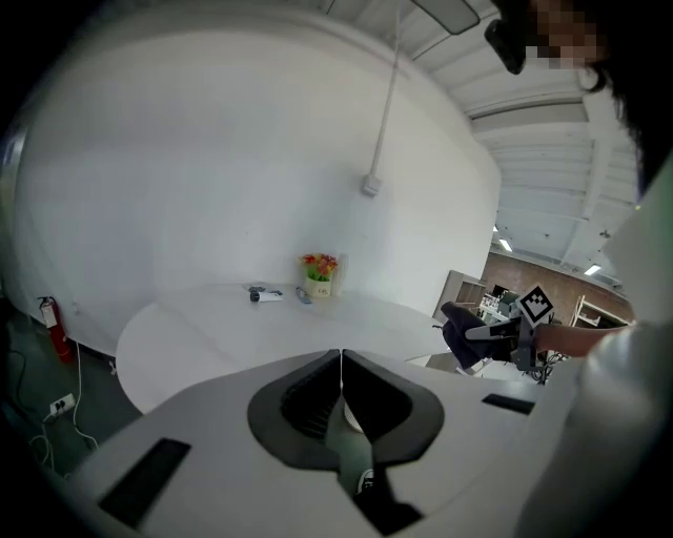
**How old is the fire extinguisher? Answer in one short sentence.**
The photo can't show how old the fire extinguisher is.

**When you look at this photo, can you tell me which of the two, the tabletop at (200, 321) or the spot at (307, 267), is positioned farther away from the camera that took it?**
The spot at (307, 267).

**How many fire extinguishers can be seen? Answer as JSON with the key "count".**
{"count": 1}

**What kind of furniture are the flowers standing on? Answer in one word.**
Table

